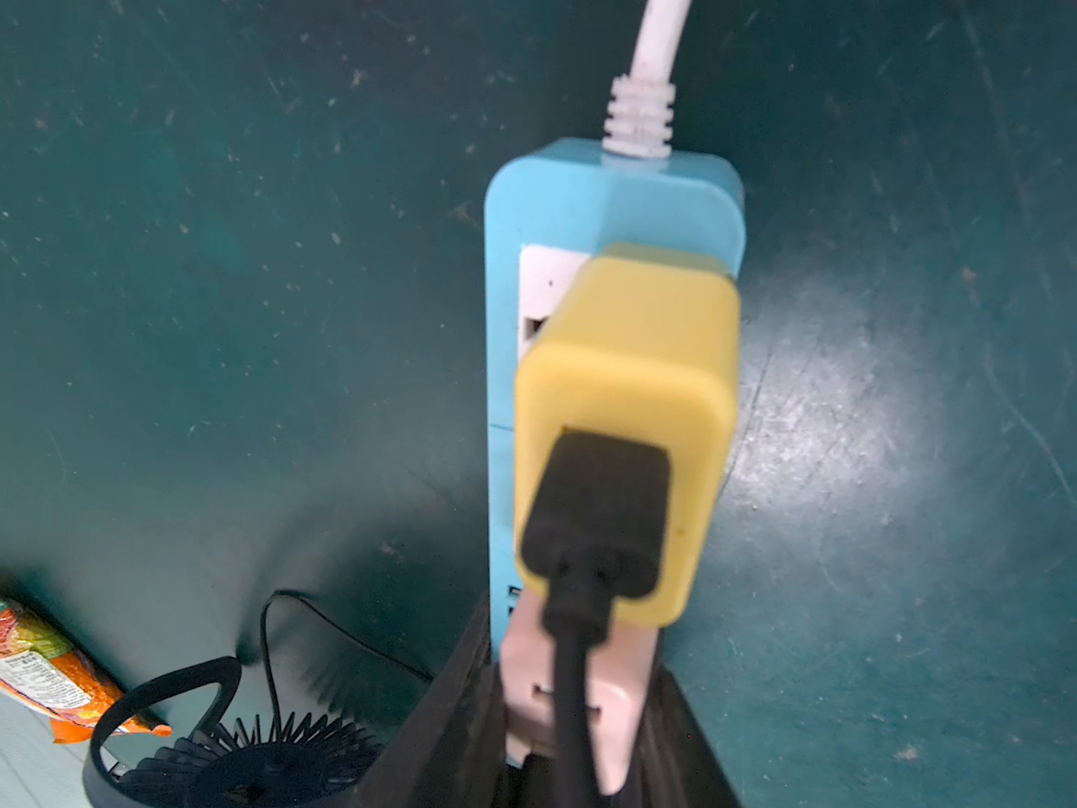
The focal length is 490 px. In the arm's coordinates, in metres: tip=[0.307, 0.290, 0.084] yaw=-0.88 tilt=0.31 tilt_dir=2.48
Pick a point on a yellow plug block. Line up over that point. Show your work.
Yellow plug block: pixel (629, 365)
Going straight down, the gripper lands at: (628, 474)
Offset right in the image ≈ 0.008 m
Offset up in the image ≈ 0.068 m
Image right, in the arm's axes = (cos(yaw), sin(yaw)) = (cos(-0.88), sin(-0.88)) = (0.637, -0.771)
Image up, in the arm's axes = (-sin(yaw), cos(yaw)) = (0.771, 0.637)
Move = offset right × image right + offset up × image up = 0.008 × (0.637, -0.771) + 0.068 × (0.771, 0.637) = (0.058, 0.037) m
Target = tip + move = (0.307, 0.290) + (0.058, 0.037) = (0.365, 0.327) m
Length of the move = √(0.058² + 0.037²) = 0.069 m
Already lined up (within 0.02 m)? 0.069 ≥ 0.02, so no
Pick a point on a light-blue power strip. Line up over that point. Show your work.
Light-blue power strip: pixel (572, 196)
Going straight down, the gripper lands at: (628, 474)
Offset right in the image ≈ -0.009 m
Offset up in the image ≈ 0.082 m
Image right, in the arm's axes = (cos(yaw), sin(yaw)) = (cos(-0.88), sin(-0.88)) = (0.637, -0.771)
Image up, in the arm's axes = (-sin(yaw), cos(yaw)) = (0.771, 0.637)
Move = offset right × image right + offset up × image up = -0.009 × (0.637, -0.771) + 0.082 × (0.771, 0.637) = (0.057, 0.059) m
Target = tip + move = (0.307, 0.290) + (0.057, 0.059) = (0.364, 0.349) m
Length of the move = √(0.057² + 0.059²) = 0.082 m
Already lined up (within 0.02 m)? 0.082 ≥ 0.02, so no
